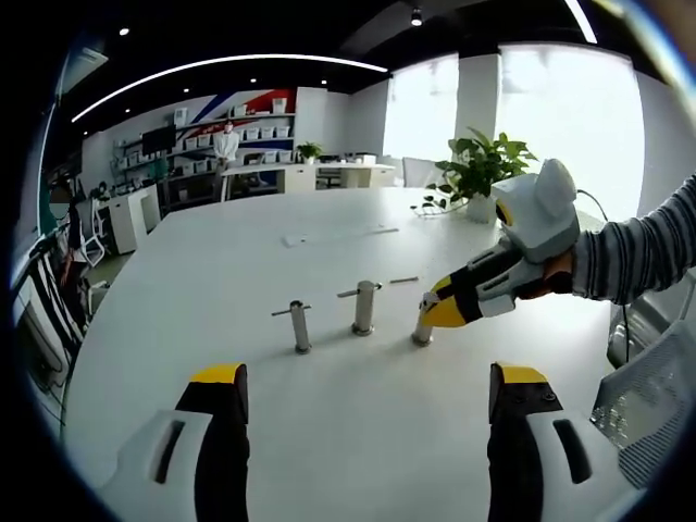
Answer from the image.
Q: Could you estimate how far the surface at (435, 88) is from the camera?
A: 2722 mm
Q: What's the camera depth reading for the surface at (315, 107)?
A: 4457 mm
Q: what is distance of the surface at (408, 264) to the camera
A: 434 mm
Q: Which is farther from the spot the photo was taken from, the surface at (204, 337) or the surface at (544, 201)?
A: The surface at (204, 337)
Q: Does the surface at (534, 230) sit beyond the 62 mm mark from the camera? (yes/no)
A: Yes
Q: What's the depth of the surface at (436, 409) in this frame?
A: 178 mm
